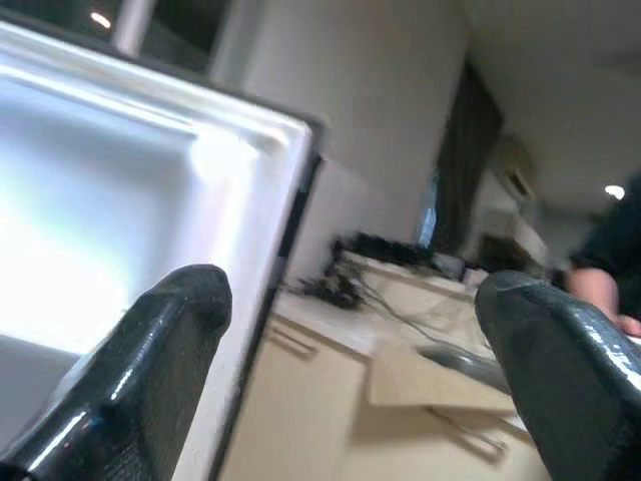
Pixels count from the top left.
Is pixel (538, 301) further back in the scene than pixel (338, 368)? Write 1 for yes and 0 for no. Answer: 0
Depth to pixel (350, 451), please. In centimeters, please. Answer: Looks like 89.1 centimetres.
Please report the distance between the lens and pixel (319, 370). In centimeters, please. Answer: Roughly 93.9 centimetres from the viewpoint.
